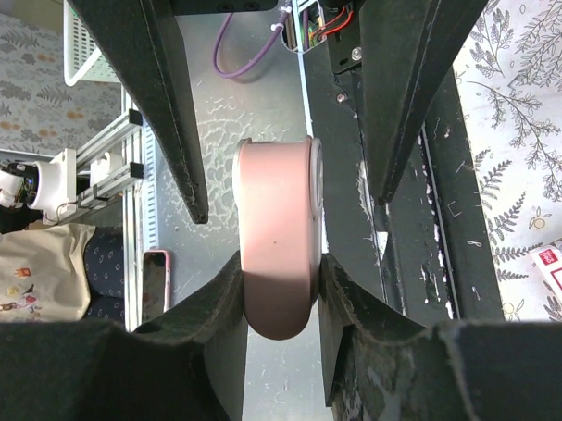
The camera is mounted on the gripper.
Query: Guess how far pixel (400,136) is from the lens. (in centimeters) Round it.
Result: 11 cm.
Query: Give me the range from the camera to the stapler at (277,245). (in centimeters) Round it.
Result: 11 cm.
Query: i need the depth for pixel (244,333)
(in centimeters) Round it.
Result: 10 cm.
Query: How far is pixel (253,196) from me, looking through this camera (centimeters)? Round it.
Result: 11 cm.
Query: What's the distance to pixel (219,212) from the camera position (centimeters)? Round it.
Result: 54 cm.
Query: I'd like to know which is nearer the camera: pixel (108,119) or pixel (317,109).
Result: Pixel (317,109).
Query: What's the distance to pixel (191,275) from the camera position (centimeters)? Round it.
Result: 57 cm.
